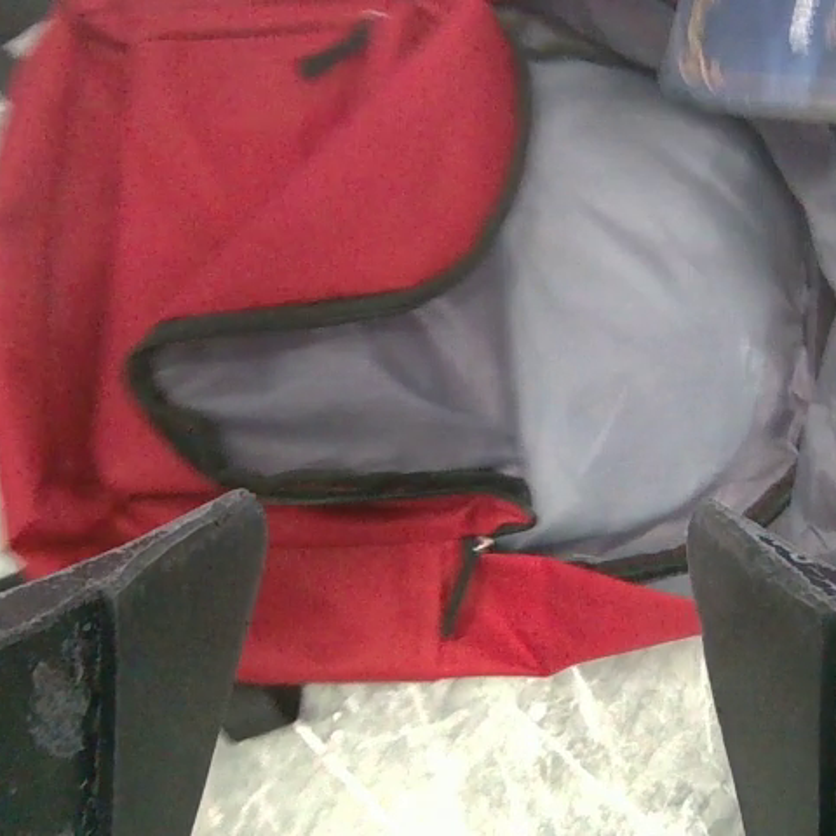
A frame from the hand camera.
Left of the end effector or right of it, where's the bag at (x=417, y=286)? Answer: left
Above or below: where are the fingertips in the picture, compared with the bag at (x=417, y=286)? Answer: below
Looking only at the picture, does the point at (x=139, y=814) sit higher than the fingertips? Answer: no
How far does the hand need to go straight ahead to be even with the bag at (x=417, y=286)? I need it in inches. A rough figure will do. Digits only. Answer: 6
